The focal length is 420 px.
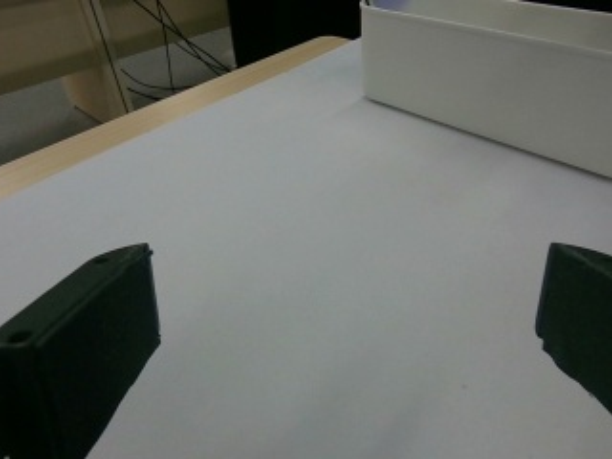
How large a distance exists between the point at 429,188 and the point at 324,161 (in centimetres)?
9.3

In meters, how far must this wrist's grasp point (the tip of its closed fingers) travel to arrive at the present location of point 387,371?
0.123

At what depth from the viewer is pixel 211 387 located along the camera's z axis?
0.679 feet

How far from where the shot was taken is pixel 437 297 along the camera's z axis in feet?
0.811

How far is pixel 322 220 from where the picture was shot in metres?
0.304

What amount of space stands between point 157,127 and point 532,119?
34.5 centimetres

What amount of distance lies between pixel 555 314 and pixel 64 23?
68.17 inches

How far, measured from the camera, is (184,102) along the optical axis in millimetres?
501

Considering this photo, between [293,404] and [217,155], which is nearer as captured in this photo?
[293,404]

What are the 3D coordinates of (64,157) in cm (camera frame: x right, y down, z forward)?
(-23.8, -7.1, 40.9)

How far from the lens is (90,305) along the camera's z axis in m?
0.067

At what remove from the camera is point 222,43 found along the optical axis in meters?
1.869

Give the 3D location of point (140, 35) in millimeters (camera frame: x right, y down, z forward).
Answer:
(-612, -720, 1532)

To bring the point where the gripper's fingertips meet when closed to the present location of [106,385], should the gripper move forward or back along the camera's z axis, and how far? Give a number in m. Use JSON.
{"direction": "back", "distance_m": 0.042}

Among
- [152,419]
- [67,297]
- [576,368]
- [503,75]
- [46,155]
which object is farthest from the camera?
[46,155]

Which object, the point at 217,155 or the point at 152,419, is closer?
the point at 152,419

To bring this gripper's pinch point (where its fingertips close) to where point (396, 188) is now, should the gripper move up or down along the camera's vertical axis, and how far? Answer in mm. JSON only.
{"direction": "up", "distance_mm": 40}

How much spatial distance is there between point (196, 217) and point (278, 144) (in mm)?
120

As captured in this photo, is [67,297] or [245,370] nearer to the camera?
[67,297]

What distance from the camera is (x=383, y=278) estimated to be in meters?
0.260

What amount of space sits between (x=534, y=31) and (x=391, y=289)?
12.96 inches

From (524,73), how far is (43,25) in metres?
1.570

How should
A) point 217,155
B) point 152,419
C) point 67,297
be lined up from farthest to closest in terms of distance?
point 217,155 → point 152,419 → point 67,297

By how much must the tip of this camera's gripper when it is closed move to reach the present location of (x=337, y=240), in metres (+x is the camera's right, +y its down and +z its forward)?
(0.010, 0.001, 0.176)

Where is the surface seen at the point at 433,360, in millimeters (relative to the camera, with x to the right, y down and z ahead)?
(67, 69, 216)

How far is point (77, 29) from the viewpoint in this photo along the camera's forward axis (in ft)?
4.720

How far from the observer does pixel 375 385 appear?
0.676ft
